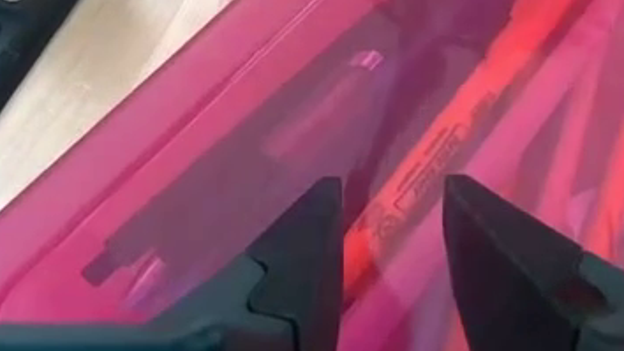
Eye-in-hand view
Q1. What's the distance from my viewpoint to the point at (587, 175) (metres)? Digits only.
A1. 0.141

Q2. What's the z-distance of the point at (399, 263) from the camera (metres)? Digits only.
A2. 0.140

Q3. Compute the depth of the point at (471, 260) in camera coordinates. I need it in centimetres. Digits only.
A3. 9.0

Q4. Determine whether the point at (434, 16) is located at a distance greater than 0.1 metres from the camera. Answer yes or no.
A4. Yes.

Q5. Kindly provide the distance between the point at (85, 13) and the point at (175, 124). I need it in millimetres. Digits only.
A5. 64

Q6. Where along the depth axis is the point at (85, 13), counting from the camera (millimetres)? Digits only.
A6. 185

